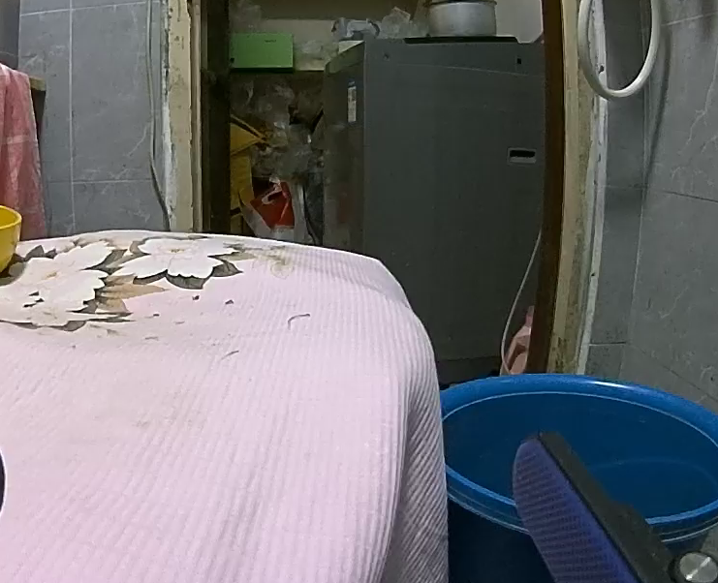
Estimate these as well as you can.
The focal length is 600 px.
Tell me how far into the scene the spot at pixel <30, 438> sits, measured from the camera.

The camera is 0.226 m from the spot at pixel <30, 438>.

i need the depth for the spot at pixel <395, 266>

1.366 m, roughly.

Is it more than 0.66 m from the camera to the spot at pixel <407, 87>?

yes

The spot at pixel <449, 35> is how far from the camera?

I'd estimate 1.408 m.

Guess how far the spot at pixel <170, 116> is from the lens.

0.879 m, roughly.

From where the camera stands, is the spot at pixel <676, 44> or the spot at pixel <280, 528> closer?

Closer: the spot at pixel <280, 528>

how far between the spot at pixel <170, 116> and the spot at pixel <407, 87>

It comes to 0.590 m.

